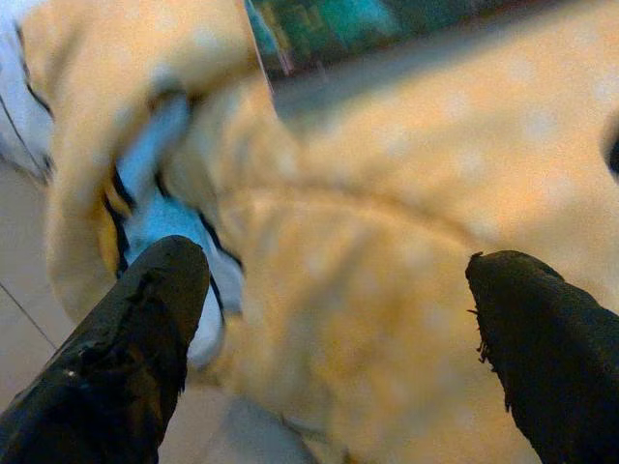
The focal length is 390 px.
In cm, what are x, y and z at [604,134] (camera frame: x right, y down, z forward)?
(9.9, -3.2, 13.0)

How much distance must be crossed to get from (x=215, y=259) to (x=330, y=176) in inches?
3.83

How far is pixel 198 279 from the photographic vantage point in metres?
0.096

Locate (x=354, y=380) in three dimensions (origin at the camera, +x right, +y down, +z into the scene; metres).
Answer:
(0.023, 0.073, 0.190)

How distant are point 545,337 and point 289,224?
12.1 cm

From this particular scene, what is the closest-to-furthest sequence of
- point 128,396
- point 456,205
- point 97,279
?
point 128,396 < point 456,205 < point 97,279

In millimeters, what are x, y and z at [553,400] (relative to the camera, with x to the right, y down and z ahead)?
(44, 30, 70)

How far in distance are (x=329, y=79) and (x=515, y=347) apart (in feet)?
0.398

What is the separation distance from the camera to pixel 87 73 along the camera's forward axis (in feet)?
0.662

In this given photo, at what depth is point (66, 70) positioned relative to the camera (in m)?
0.252

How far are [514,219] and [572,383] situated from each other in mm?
80

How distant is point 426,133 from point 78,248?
0.202m

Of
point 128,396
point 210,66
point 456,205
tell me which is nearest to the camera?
point 128,396

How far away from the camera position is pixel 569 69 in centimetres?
14.2

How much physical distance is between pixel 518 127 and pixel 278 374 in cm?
16.9

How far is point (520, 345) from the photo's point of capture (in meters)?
0.080

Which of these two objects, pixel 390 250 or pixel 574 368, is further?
pixel 390 250

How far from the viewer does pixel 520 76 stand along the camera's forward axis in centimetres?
14.6

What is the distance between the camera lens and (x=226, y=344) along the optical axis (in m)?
0.235

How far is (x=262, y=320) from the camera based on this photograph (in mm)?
208

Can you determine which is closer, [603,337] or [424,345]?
[603,337]

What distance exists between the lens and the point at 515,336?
8.2cm

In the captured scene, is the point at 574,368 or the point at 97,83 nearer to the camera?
the point at 574,368
